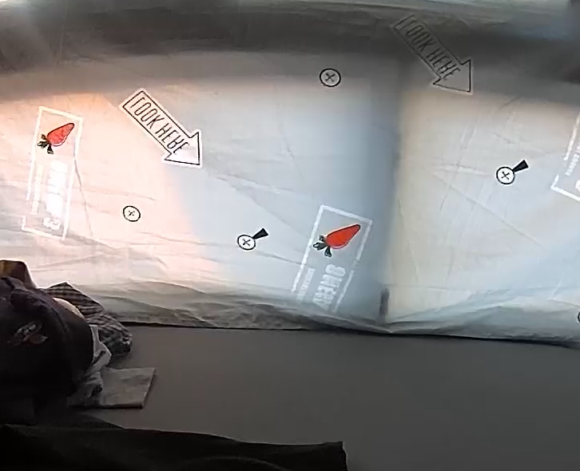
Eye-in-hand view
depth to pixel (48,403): 670 mm
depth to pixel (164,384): 770 mm
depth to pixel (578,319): 938 mm
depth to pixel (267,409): 712 mm
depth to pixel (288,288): 937 mm
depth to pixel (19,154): 900 mm
